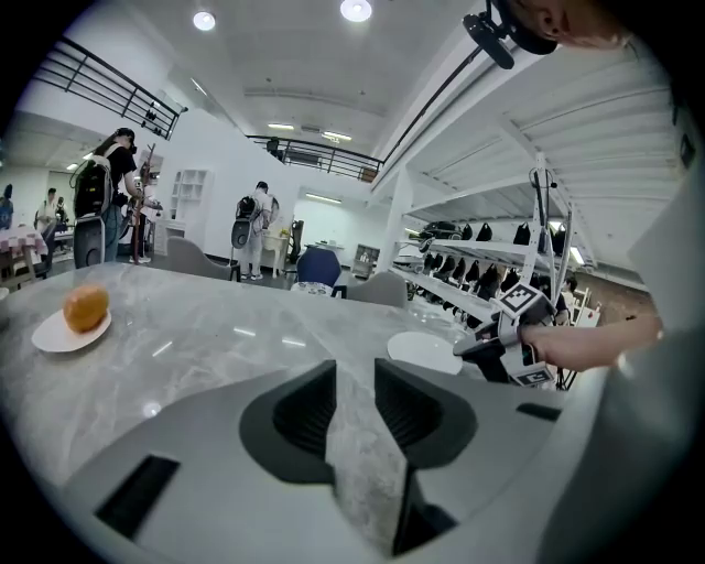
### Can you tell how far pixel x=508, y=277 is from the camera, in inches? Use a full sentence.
The camera is separated from pixel x=508, y=277 by 47.6 inches.

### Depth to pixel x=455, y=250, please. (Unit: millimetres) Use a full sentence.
Pixel x=455, y=250 lies at roughly 1664 millimetres from the camera.

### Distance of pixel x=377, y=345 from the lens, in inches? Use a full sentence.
Measured from the camera, pixel x=377, y=345 is 13.0 inches away.

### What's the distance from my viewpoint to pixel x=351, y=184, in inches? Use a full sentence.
The z-distance from the camera to pixel x=351, y=184 is 182.6 inches.

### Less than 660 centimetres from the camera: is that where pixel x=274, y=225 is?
yes

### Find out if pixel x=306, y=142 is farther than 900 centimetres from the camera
no

